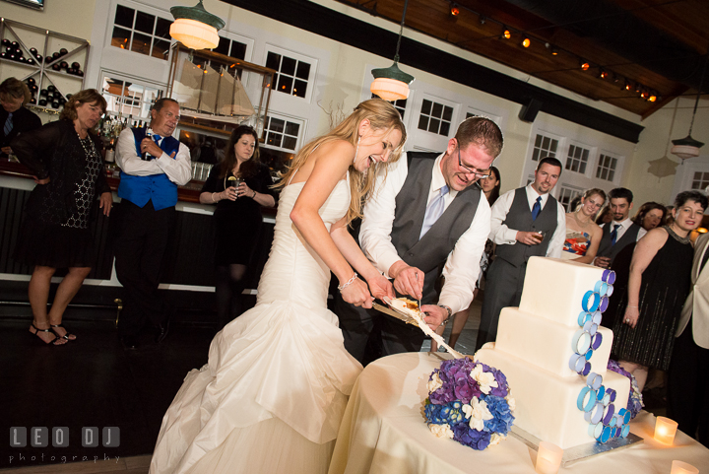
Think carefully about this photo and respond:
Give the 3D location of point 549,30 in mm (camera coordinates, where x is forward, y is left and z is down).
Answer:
(7309, -3031, -3206)

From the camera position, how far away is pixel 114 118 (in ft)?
18.1

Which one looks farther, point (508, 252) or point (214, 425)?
point (508, 252)

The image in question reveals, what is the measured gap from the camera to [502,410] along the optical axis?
3.73 feet

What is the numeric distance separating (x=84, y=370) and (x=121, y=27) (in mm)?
4281

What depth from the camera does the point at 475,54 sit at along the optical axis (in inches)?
301

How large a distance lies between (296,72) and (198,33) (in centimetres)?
234

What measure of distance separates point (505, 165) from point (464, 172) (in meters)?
6.82

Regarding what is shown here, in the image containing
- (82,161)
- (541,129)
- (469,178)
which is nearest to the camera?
(469,178)

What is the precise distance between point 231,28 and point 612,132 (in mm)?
7744

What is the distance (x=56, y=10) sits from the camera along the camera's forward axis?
5.12 meters

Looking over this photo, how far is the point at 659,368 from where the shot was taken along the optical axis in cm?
326

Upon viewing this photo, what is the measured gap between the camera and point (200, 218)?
12.9 feet

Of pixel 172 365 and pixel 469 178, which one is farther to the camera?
pixel 172 365

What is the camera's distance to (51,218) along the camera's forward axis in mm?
2945

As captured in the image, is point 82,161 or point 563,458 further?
point 82,161

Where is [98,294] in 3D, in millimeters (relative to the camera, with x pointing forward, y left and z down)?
(3682, 1996, 446)

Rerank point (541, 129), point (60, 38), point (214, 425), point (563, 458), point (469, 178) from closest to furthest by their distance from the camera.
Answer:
point (563, 458) < point (214, 425) < point (469, 178) < point (60, 38) < point (541, 129)

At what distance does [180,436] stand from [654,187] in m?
10.6

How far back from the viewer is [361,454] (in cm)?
128

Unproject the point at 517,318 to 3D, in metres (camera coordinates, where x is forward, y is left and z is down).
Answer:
(1.42, -0.49, 0.25)

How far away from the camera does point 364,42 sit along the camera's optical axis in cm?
672

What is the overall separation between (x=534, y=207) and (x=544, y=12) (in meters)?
3.06
